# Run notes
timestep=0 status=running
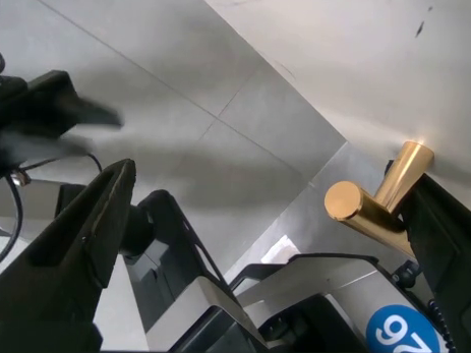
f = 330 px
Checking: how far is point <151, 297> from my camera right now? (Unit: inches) 20.1 inches
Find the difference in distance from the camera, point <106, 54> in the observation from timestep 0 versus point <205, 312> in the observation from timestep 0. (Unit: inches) 3.2 inches
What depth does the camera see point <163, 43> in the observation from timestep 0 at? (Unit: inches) 20.8 inches
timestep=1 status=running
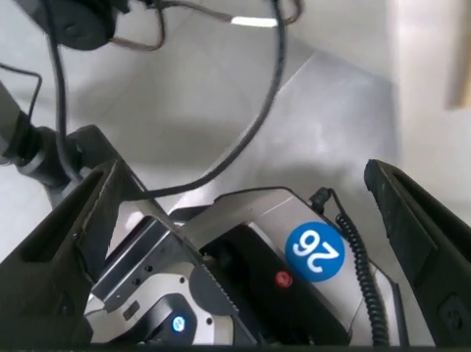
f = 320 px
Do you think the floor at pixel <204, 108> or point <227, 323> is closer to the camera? point <227, 323>
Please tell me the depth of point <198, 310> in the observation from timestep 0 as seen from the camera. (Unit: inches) 17.1 inches
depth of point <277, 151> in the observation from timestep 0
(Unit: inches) 30.7 inches
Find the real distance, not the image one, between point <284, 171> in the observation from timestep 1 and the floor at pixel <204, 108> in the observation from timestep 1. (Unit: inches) 10.7 inches
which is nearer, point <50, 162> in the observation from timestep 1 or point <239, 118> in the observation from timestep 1 point <50, 162> in the observation from timestep 1
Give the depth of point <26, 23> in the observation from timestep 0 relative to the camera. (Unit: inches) 17.7 inches
